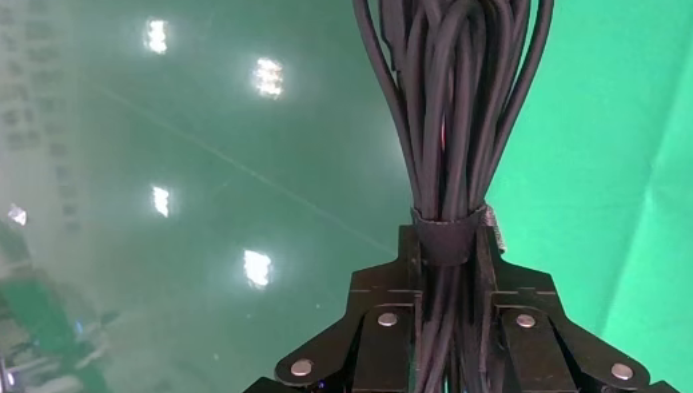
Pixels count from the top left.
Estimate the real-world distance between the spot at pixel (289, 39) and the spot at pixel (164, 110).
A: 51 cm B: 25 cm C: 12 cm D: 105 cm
B
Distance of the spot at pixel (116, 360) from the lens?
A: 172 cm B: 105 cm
B
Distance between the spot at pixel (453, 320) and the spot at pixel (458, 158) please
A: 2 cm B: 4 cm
B
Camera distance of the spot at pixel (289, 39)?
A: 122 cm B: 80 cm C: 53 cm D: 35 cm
C
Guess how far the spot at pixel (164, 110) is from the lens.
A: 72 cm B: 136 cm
A
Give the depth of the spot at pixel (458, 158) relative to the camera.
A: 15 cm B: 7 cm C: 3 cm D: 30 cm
A
